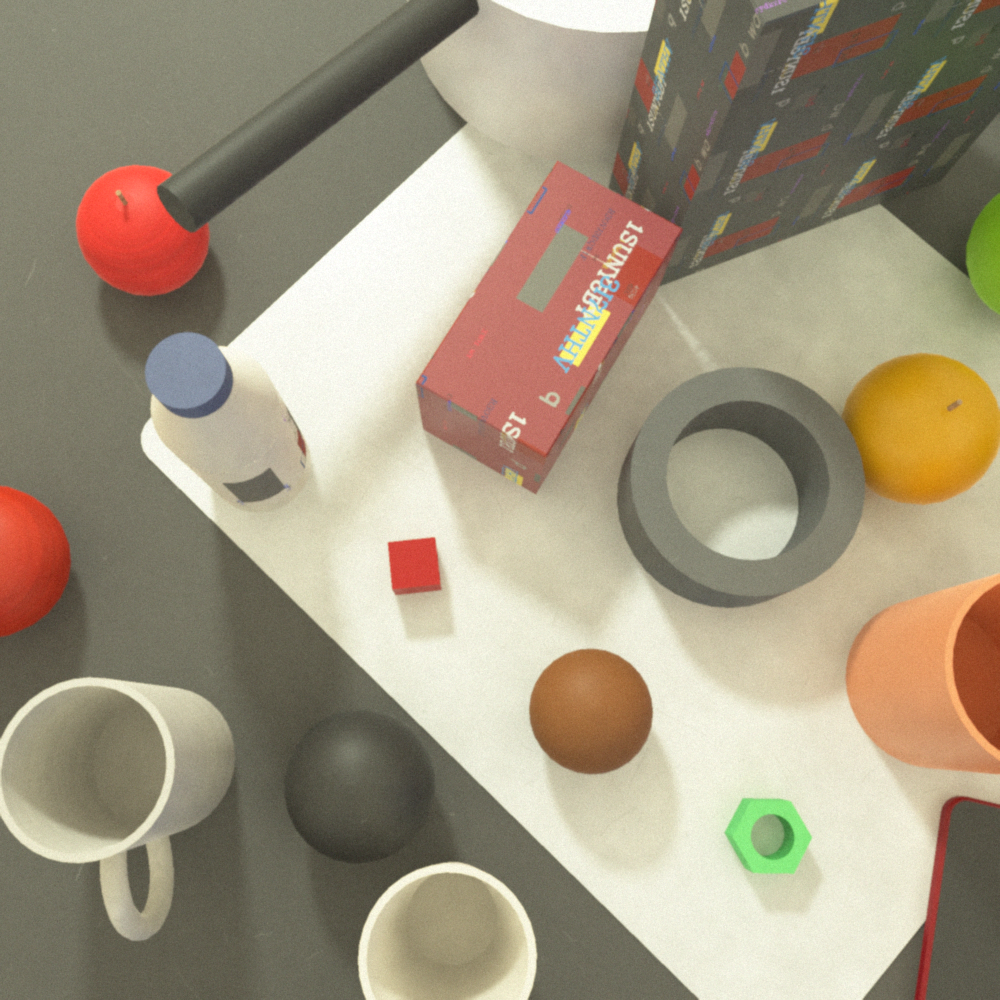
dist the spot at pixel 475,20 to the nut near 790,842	41 centimetres
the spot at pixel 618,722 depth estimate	46 centimetres
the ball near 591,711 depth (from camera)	46 centimetres
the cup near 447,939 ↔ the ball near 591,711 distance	13 centimetres
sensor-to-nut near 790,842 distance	49 centimetres
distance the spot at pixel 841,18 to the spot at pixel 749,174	10 centimetres
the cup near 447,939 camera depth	49 centimetres
